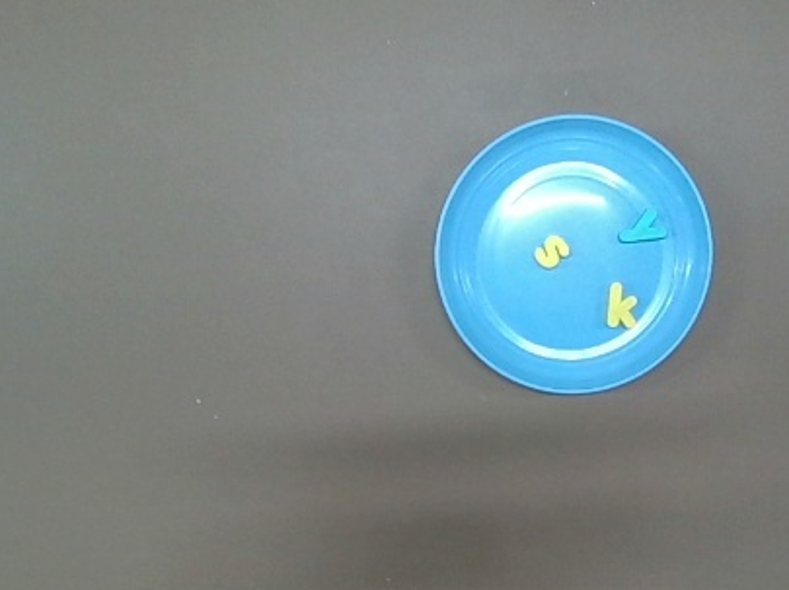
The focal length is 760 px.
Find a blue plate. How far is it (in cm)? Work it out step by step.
Location: (577, 236)
Opposite edges: (475, 352), (672, 156)
Size in pixels = sqrt((672 - 475)^2 + (352 - 156)^2) = 278 px
Actual size ≈ 19.7 cm
Depth = focal length * actual size / size in pixels = 760 * 19.7 / 278 = 53.9 cm
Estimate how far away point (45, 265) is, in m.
0.561
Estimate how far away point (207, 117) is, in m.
0.549
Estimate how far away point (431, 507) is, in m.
0.582
